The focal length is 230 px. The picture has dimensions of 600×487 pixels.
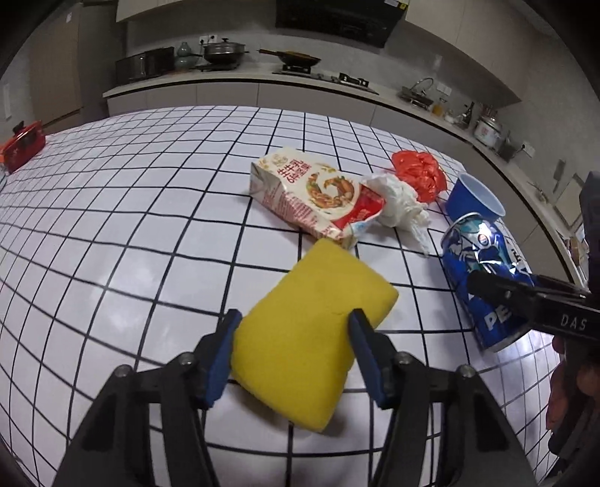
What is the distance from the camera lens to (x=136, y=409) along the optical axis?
5.2 centimetres

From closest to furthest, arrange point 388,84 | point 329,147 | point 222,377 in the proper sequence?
point 222,377 < point 329,147 < point 388,84

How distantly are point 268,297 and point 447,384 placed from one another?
0.095 metres

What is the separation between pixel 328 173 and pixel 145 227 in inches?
6.37

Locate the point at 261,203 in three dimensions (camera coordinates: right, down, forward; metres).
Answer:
(-0.028, -0.046, 0.198)

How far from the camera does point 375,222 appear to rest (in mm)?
204

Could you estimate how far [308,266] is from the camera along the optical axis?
132 mm

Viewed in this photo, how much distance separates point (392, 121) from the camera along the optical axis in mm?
1269

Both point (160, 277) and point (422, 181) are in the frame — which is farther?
point (422, 181)

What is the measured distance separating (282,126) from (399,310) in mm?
323

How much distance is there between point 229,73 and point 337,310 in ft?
5.246

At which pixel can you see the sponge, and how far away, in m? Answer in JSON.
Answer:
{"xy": [311, 337], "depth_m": 0.106}

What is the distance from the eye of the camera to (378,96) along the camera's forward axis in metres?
1.159

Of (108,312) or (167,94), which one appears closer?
(108,312)

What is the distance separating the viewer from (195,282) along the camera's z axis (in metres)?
0.141

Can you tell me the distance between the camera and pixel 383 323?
0.465 ft

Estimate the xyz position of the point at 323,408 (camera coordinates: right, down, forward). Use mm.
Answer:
(14, 69, 87)

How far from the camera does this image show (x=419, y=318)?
0.147 meters
